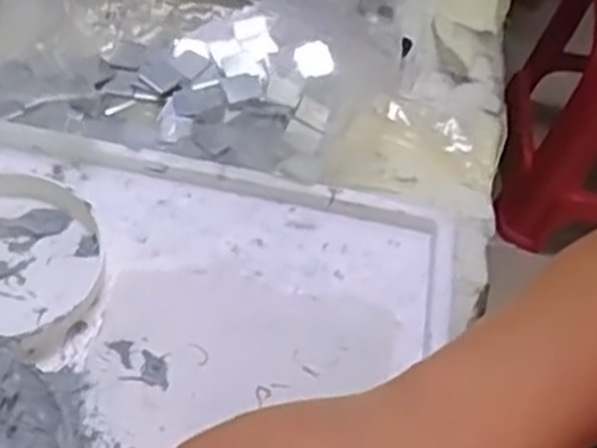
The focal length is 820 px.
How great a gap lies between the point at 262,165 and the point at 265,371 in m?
0.126

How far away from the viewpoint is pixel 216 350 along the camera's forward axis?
1.235 ft

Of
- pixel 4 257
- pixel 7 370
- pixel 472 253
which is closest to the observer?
pixel 7 370

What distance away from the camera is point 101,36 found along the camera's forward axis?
0.511 m

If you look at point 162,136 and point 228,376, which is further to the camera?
point 162,136

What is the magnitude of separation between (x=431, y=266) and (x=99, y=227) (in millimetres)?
170

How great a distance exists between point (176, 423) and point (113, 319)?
59 mm

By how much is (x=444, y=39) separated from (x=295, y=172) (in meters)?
0.153

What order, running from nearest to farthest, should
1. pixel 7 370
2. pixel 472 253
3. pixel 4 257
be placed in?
pixel 7 370 → pixel 4 257 → pixel 472 253

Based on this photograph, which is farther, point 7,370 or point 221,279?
point 221,279

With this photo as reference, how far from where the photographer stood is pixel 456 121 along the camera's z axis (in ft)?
1.660

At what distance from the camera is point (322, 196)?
17.14 inches

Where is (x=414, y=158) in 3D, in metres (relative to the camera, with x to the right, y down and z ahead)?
(0.067, -0.038, 0.490)

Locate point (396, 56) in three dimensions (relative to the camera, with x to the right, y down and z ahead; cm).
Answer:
(5.9, -10.3, 51.4)

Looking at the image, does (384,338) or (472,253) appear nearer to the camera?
(384,338)

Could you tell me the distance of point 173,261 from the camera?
0.404 metres

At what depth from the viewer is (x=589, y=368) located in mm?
306

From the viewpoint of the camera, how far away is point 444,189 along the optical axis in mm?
485

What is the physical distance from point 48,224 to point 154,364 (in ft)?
0.311

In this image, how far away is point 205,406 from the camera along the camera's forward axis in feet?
1.183

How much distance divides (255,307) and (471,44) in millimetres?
247

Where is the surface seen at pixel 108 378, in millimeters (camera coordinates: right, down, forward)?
(-85, 69, 360)

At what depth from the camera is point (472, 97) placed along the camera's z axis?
0.518 m
